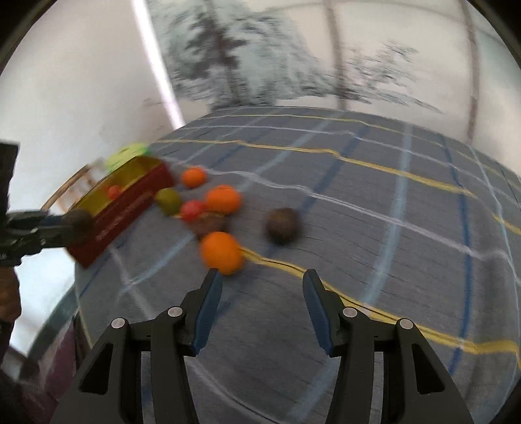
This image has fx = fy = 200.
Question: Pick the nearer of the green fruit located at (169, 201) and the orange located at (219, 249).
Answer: the orange

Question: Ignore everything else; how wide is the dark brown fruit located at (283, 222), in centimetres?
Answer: 3.4 cm

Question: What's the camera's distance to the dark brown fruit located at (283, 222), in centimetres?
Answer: 18.6 cm

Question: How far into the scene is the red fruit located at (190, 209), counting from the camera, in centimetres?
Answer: 22.5 cm

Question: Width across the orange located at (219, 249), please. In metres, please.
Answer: 0.034 m

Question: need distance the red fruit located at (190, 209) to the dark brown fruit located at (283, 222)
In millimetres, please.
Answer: 111 mm

